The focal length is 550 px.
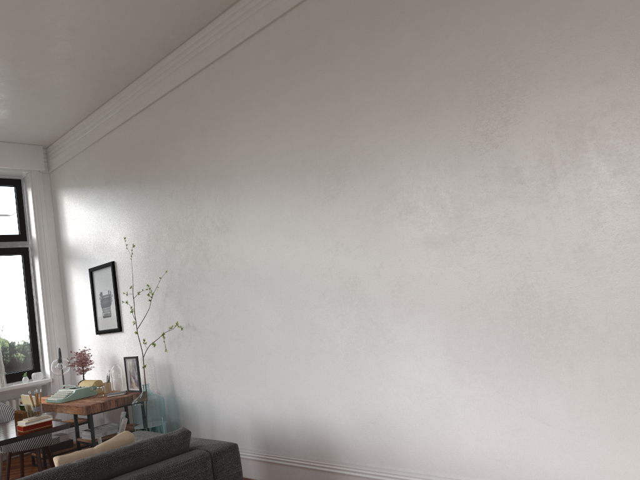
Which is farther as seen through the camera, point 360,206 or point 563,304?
point 360,206

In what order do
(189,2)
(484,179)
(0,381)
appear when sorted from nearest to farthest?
(484,179)
(189,2)
(0,381)

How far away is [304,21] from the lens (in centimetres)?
415

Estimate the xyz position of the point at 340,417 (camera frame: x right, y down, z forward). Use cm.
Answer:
(15, 121, 405)

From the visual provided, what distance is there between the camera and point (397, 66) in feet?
11.8

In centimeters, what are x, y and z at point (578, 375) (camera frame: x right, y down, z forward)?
(134, 64, 288)

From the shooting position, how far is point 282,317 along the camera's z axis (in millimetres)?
4447

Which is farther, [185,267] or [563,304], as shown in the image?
[185,267]

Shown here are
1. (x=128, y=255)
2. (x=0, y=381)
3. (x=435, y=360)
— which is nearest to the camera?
(x=435, y=360)

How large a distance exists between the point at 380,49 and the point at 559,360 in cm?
223

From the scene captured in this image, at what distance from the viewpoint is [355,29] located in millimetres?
3806

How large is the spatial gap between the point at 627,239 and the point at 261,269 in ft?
9.03

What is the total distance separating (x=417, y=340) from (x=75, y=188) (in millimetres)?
5283

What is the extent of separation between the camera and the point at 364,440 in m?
3.90

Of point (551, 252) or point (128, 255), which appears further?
point (128, 255)

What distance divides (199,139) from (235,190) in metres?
0.72

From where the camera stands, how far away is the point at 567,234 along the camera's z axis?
9.49ft

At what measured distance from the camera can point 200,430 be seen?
5308 mm

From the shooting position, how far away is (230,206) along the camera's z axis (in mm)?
4855

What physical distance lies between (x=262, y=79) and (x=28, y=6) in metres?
1.87

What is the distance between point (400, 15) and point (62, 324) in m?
6.07

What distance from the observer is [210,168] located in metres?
5.03

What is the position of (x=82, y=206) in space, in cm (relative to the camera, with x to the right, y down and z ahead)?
(-296, -57, 692)
